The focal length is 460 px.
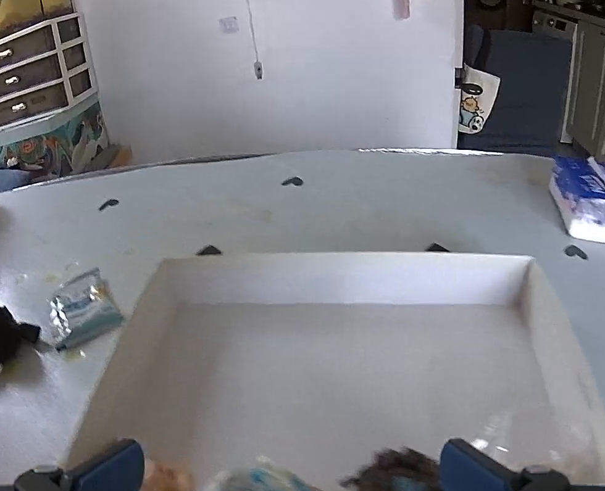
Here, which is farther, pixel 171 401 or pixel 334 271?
pixel 334 271

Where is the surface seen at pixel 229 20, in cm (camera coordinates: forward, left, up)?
(125.7, 21.0, 68.9)

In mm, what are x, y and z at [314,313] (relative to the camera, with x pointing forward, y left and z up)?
(378, -10, -56)

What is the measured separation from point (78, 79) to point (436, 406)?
138.9 centimetres

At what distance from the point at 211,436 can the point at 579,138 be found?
2804mm

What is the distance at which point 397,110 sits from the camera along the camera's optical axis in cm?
139.0

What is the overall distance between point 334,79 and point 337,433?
1.243 meters

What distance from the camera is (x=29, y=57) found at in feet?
3.600

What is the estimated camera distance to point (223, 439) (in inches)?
11.11

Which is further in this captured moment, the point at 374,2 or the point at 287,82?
the point at 287,82

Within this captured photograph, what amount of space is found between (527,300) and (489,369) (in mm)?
76

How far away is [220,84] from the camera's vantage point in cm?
137.8

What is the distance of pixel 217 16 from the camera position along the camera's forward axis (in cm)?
125.1

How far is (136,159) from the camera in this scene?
1529 mm

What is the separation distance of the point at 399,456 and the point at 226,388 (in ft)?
0.504

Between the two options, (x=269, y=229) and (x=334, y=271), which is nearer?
(x=334, y=271)

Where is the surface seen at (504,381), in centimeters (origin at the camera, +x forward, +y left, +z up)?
(30.2, -14.9, -9.4)

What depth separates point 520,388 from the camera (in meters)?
0.296

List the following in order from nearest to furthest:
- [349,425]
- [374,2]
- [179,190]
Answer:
[349,425] → [179,190] → [374,2]

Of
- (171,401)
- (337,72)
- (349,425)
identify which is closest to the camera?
(349,425)

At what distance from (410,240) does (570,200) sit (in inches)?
7.63

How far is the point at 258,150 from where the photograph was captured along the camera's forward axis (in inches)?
58.69

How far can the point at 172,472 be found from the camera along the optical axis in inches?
9.13
